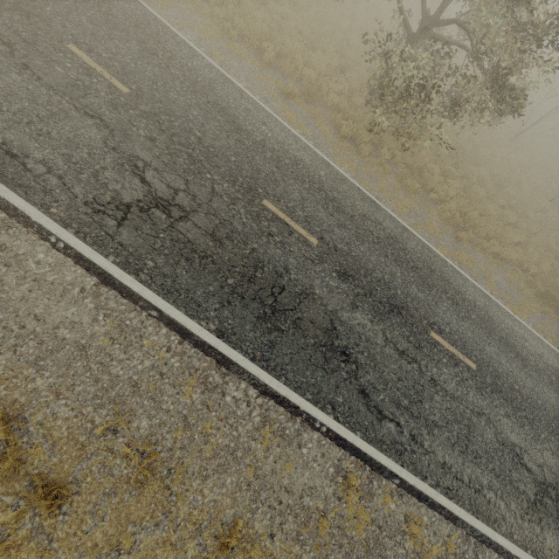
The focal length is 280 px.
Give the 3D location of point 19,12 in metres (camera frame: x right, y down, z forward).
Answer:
(-5.87, -6.02, 6.31)

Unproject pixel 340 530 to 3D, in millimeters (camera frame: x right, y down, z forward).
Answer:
(1081, 4471, 4977)

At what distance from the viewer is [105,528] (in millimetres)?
3746

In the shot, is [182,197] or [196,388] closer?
[196,388]

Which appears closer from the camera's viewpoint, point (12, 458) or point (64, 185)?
point (12, 458)

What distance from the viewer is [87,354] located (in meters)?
4.46

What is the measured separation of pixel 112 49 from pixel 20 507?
9.46m

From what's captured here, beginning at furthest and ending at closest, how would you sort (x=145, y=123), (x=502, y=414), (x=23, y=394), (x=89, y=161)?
(x=502, y=414)
(x=145, y=123)
(x=89, y=161)
(x=23, y=394)

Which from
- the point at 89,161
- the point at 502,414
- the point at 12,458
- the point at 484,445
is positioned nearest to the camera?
the point at 12,458

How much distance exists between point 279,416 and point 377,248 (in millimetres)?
5542

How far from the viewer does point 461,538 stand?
232 inches

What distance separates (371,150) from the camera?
11.4 metres

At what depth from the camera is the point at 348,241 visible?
7953mm

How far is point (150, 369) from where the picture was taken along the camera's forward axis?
4.74 metres

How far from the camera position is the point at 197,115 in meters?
7.43

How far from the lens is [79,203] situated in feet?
17.0

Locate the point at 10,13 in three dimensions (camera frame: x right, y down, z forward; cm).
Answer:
(-597, -589, 619)

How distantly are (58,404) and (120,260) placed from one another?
242 centimetres

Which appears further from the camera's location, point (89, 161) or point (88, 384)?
point (89, 161)

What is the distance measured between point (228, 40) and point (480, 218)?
476 inches

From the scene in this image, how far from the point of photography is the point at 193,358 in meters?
5.08

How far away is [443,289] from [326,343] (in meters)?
5.22

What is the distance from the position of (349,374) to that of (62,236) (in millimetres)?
6183
